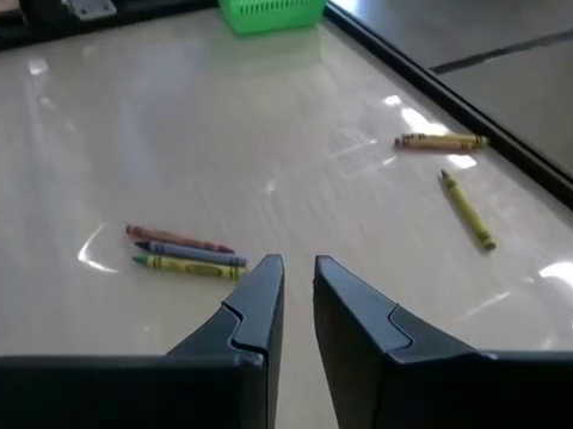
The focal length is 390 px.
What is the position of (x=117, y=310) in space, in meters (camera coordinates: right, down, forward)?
(-0.124, 0.070, 0.276)

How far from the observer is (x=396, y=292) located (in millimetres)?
303

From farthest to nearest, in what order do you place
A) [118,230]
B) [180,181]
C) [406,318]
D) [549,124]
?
[549,124], [180,181], [118,230], [406,318]

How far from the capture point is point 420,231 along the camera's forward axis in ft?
1.120

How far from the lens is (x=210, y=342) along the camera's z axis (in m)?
0.060

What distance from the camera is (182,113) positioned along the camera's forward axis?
420 mm

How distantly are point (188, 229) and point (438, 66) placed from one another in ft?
7.048

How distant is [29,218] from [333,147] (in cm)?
29.1

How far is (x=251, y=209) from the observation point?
0.344 metres

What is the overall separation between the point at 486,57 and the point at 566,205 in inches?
85.41

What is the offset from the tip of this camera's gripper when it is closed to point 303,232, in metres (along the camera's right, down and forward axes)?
(0.009, -0.002, 0.222)

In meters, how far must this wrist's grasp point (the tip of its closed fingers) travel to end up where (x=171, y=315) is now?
0.198

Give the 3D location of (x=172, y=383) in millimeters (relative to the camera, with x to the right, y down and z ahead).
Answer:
(-10, 15, 33)

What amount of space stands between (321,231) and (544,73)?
235.8 cm

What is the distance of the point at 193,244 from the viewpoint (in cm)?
30.8

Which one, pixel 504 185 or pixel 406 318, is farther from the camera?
pixel 504 185

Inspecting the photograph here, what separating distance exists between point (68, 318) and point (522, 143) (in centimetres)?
44.3

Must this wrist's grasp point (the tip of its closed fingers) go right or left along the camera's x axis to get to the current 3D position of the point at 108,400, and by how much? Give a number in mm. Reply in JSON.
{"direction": "left", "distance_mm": 21}

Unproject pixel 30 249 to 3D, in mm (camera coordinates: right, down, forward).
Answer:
(-208, 29, 302)

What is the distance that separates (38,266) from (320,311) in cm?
28.4

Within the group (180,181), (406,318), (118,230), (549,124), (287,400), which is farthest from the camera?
(549,124)

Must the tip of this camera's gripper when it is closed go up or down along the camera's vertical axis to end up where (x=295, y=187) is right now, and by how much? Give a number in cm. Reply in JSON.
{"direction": "up", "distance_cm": 4.3}

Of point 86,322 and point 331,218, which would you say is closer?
point 86,322

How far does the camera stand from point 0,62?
46.4 centimetres

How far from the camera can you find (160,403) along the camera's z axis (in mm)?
33

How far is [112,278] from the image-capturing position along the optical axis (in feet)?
0.956

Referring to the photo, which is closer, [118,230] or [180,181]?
[118,230]
